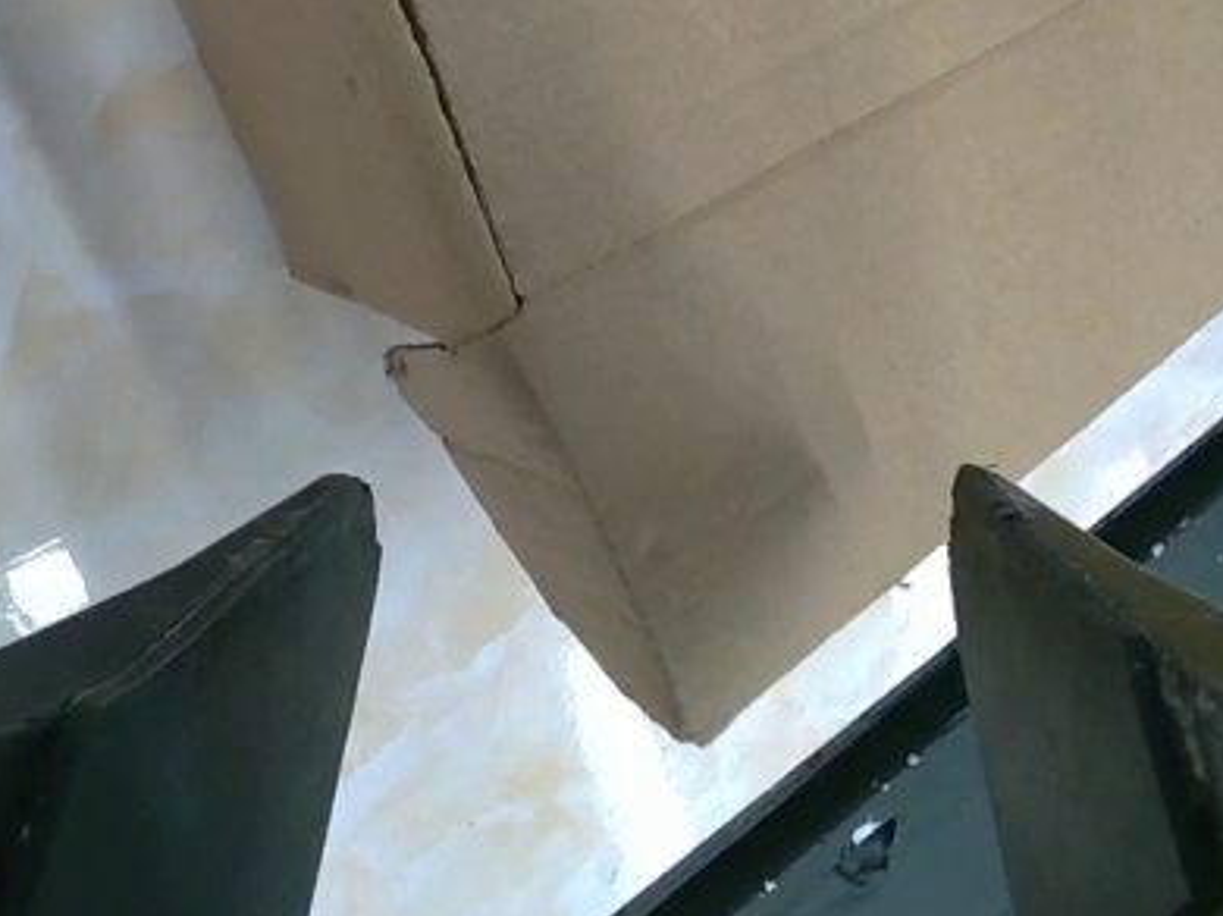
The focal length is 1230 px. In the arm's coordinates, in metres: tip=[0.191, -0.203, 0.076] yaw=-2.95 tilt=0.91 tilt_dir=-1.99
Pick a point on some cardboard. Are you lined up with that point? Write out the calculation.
Cardboard: at (804, 23)
Spot straight below the gripper: (657, 504)
Error right in the image ≈ 0.021 m
Error up in the image ≈ 0.057 m
Image right, in the arm's axes = (cos(yaw), sin(yaw)) = (cos(-2.95), sin(-2.95)) = (-0.982, -0.190)
Image up, in the arm's axes = (-sin(yaw), cos(yaw)) = (0.190, -0.982)
Move = error right · image right + error up · image up = 0.021 · (-0.982, -0.190) + 0.057 · (0.190, -0.982) = (-0.010, -0.060) m
Goal = tip + move = (0.191, -0.203) + (-0.010, -0.060) = (0.181, -0.263) m
Length of the move = √((-0.010)² + (-0.060)²) = 0.061 m
Lined up (within 0.02 m)? 0.061 ≥ 0.02, so no
